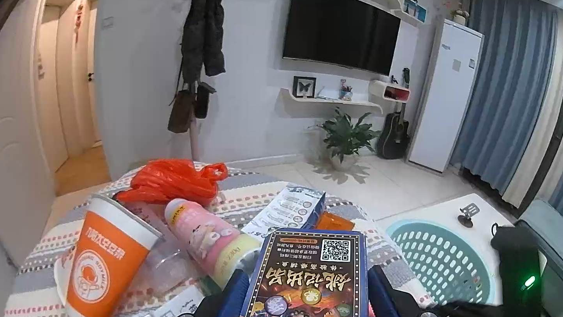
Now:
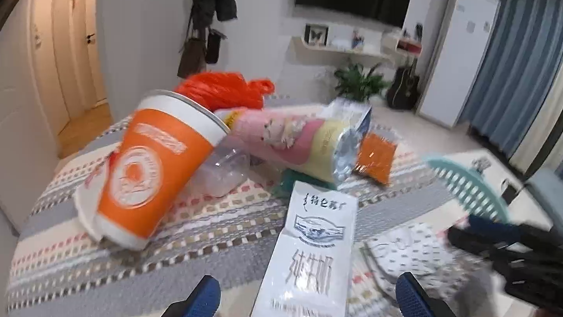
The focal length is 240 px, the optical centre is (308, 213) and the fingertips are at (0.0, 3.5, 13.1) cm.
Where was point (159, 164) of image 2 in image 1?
[106, 268]
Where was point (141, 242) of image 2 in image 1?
out of view
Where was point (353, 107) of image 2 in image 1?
[304, 193]
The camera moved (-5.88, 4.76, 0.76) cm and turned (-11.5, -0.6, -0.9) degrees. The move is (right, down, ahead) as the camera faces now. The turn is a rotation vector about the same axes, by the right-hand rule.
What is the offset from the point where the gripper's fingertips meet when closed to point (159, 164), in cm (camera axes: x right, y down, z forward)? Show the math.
Match in image 1: (106, 268)
Lens distortion: too large to triangulate
Depth ≈ 13.8 cm
Right of the camera ≈ -10.2 cm
Down from the camera ≈ -3.3 cm
Offset = (right, down, depth) − fingertips = (-10.2, -3.3, 13.8) − (0.0, 3.5, 13.1) = (-10.2, -6.8, 0.7) cm
Between the fingers? no
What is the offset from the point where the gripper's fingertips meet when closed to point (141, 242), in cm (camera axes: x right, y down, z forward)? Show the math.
Match in image 1: out of view, so can't triangulate
Depth ≈ 14.5 cm
Right of the camera ≈ -12.4 cm
Down from the camera ≈ 2.2 cm
Offset = (right, down, depth) − fingertips = (-12.4, 2.2, 14.5) − (0.0, 3.5, 13.1) = (-12.4, -1.3, 1.4) cm
Between the fingers? no
